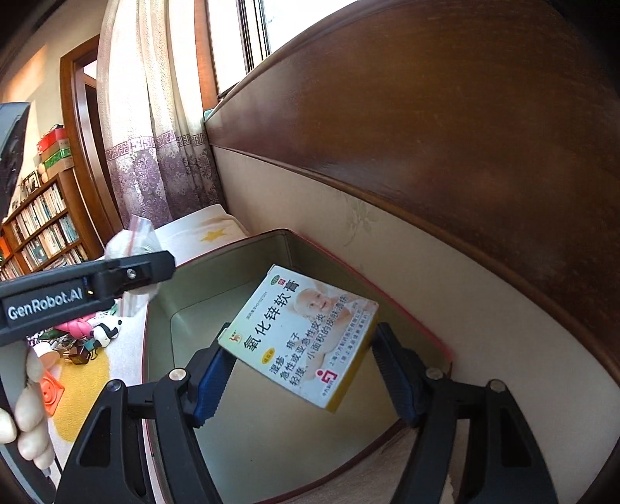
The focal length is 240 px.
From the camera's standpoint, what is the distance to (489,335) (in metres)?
0.082

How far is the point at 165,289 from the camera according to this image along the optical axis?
0.779 ft

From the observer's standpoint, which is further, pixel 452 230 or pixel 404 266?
pixel 404 266

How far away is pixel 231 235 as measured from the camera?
427mm

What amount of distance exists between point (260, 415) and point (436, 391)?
137 millimetres

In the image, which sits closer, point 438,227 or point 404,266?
point 438,227

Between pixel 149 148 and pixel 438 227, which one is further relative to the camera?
pixel 149 148

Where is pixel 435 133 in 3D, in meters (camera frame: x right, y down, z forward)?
(0.048, -0.048, 0.068)

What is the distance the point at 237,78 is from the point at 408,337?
80.3cm

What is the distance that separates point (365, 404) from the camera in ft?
0.484

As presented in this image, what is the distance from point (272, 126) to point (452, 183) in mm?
186

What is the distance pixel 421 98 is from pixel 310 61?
0.085m

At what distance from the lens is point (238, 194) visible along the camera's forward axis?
0.593 meters

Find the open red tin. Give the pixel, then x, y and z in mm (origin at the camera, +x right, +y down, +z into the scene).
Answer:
[410, 321], at (67, 37, 137)

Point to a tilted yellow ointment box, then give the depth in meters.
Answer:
[300,335], 0.084 meters

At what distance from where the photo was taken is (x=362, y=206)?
148 millimetres

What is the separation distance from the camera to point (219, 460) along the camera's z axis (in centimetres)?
11.9

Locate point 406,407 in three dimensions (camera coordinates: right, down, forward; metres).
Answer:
(0.034, 0.048, 0.064)

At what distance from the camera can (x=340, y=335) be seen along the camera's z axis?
81 millimetres
